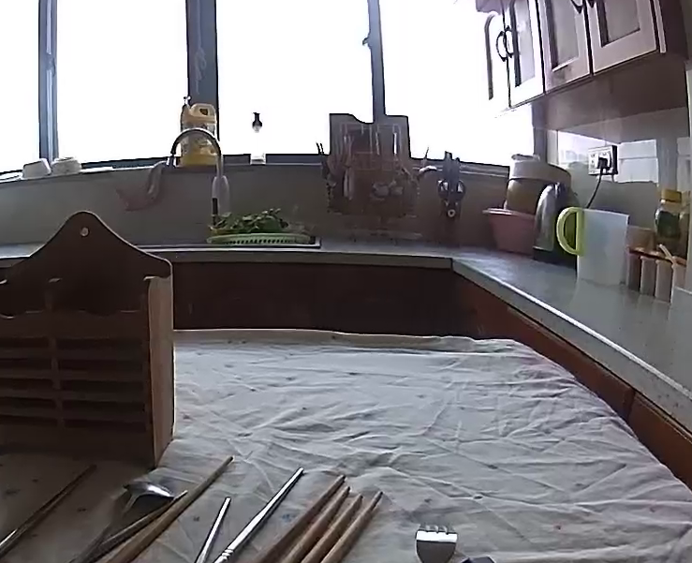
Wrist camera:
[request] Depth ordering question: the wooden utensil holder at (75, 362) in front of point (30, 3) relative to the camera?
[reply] yes
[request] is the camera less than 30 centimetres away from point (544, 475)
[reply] no
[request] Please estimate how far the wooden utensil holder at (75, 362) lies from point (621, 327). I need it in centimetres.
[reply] ~68.9 centimetres
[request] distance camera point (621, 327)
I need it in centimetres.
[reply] ~74.5 centimetres
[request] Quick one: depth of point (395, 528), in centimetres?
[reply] ~32.9 centimetres
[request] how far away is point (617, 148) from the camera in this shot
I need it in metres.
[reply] ~1.613 metres
